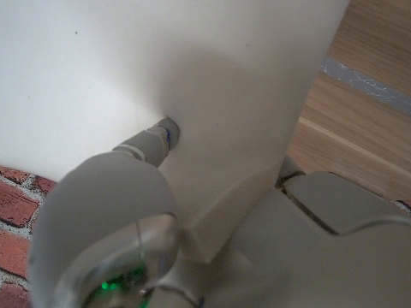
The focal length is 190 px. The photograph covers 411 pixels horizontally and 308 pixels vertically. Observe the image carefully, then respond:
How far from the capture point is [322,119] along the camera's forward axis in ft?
1.06

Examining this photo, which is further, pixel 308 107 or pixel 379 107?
pixel 308 107

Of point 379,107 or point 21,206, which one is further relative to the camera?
point 21,206

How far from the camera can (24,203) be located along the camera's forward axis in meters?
0.36

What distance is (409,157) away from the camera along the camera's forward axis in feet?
1.07

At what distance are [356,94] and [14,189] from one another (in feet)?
1.99

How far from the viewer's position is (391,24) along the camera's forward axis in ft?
0.62

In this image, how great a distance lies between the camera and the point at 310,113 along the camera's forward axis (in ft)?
1.04

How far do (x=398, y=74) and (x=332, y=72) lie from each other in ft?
0.20

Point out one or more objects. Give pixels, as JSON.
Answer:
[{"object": "foam", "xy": [95, 69]}]

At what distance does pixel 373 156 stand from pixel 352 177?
0.336 feet

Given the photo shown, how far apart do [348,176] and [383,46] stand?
31.4cm

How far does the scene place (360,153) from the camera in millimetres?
363

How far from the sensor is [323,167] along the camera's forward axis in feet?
1.47

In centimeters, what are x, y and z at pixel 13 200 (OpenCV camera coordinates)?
(-38.5, 8.6, 35.4)

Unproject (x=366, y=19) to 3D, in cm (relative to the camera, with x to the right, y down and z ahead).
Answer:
(15.0, -11.5, 19.2)

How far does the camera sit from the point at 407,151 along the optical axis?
317 mm
